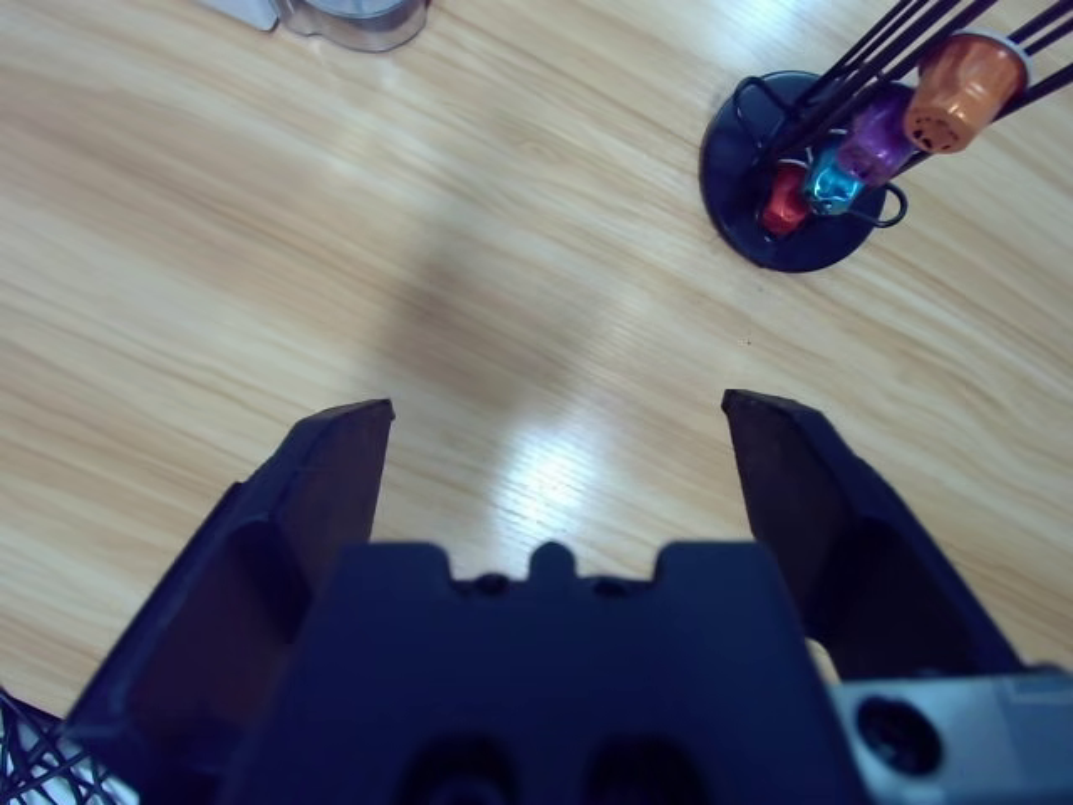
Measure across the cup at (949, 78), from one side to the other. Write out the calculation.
True span ≈ 3.0 cm
Edges: (927, 56), (991, 120)
Apparent span = √((991 - 927)² + (120 - 56)²) = 91 px
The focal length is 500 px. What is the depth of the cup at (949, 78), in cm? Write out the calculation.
Distance from the camera = focal length · true span / apparent span = 500 · 3.0 / 91 = 16.5 cm
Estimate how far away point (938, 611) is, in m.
0.06
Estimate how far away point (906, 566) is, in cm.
6.8
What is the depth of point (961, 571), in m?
0.31
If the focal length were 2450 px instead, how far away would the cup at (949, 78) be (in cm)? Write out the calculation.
Distance from the camera = focal length · true span / apparent span = 2450 · 3.0 / 91 = 80.8 cm
